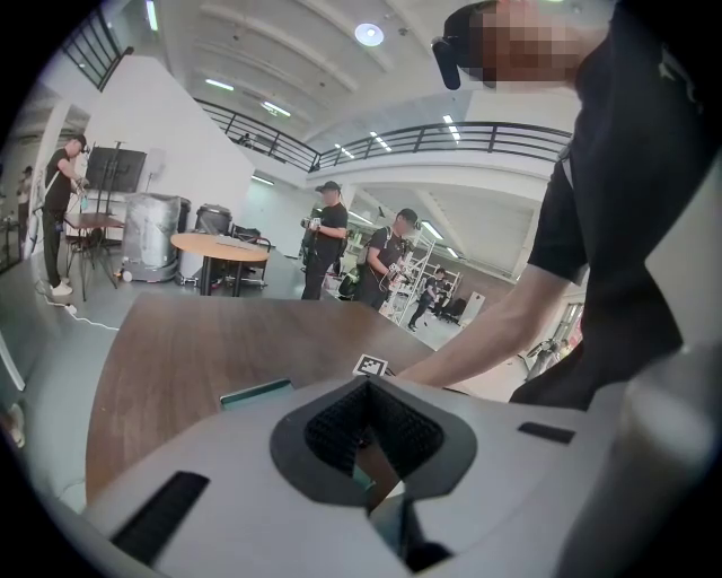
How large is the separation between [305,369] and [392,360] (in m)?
0.333

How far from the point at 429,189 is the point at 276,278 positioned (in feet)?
9.644

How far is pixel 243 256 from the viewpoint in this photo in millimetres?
1234

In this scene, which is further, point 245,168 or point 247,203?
point 247,203

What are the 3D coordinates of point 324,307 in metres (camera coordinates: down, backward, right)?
(0.087, -0.890, -0.203)

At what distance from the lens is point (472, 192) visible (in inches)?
67.65

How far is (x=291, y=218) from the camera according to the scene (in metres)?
5.425

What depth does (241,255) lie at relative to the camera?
123.9 centimetres

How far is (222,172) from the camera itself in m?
2.147

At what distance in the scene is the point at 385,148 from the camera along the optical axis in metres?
2.874

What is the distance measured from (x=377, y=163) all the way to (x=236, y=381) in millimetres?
3318

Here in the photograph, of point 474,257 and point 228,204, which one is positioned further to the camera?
point 474,257

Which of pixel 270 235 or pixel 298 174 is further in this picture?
pixel 270 235

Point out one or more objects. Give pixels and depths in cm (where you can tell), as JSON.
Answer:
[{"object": "box", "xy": [257, 392]}, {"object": "round table", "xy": [219, 248], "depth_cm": 118.5}]

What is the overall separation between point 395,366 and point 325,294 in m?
2.832

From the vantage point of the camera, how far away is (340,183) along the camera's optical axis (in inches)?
130.67

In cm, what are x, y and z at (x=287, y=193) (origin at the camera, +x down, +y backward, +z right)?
(-329.4, -500.8, -253.6)

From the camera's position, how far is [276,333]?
54.4cm
